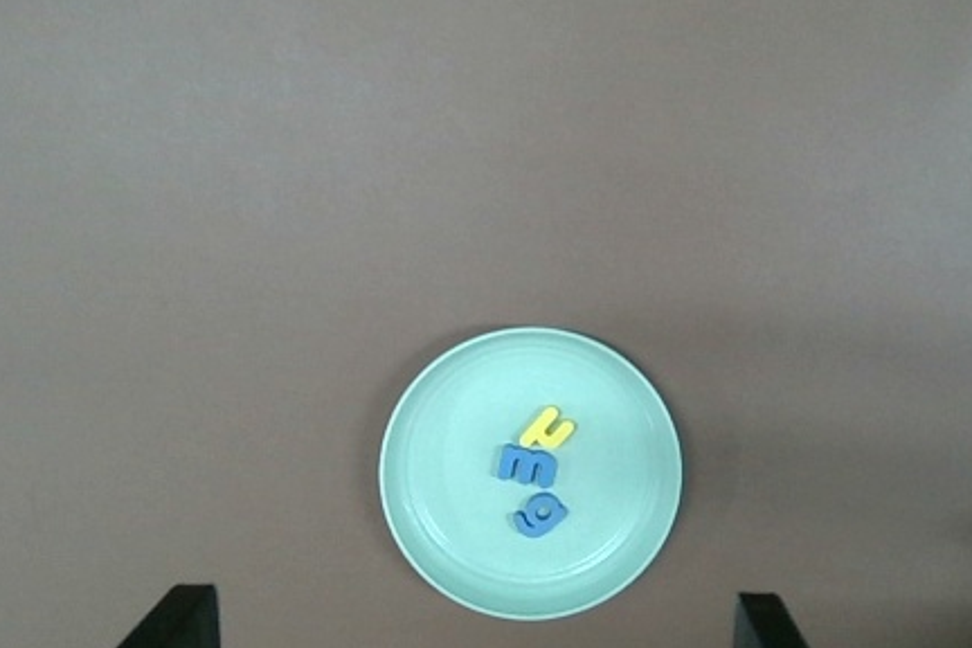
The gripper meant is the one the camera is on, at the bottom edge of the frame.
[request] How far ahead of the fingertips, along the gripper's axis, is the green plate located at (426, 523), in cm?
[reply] around 42.0 centimetres
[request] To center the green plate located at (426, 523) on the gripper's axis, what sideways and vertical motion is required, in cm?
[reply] left: 6.3 centimetres, down: 12.3 centimetres
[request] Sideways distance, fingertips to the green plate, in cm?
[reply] left: 6.3 centimetres
